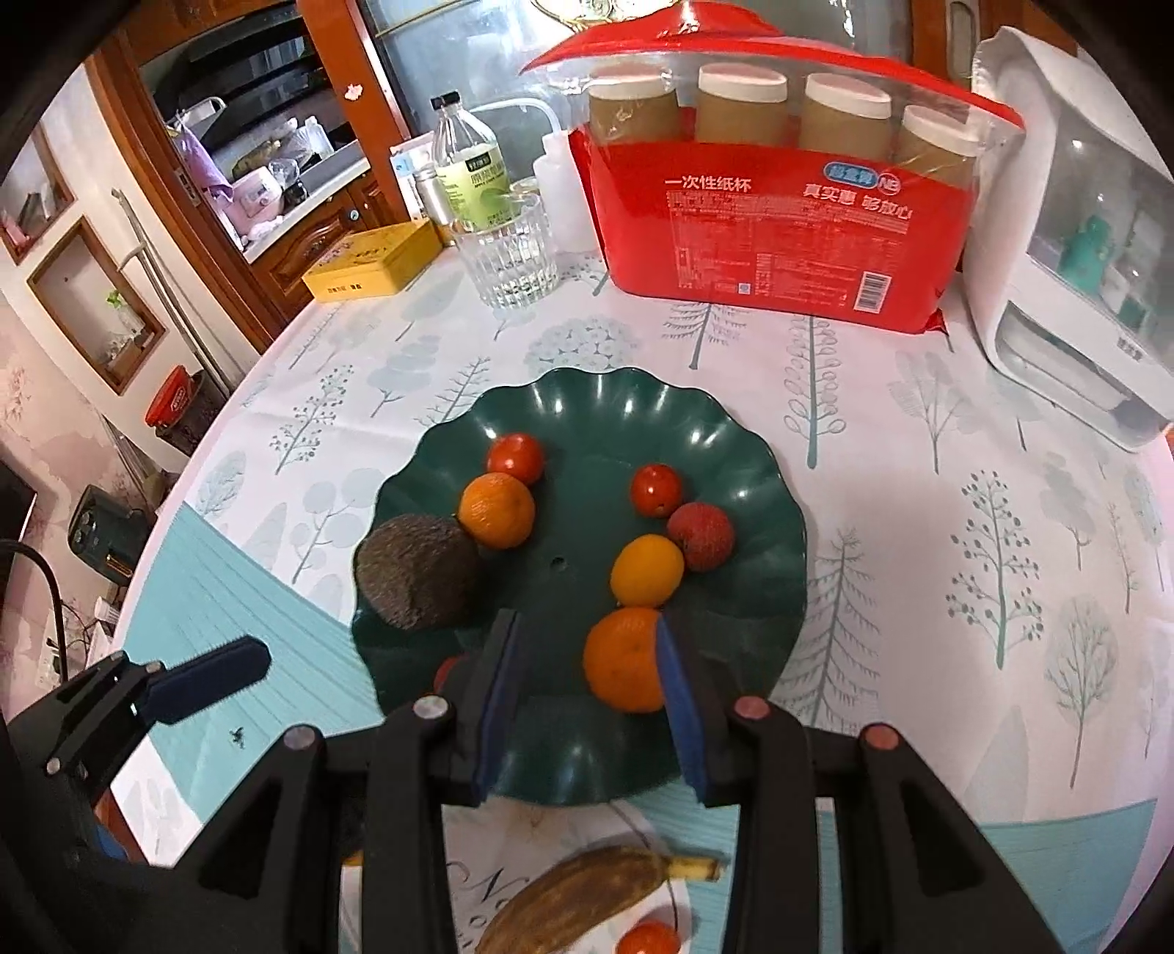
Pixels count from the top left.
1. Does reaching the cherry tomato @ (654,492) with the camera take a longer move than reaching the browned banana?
yes
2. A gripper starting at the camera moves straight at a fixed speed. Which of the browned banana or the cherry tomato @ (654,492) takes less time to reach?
the browned banana
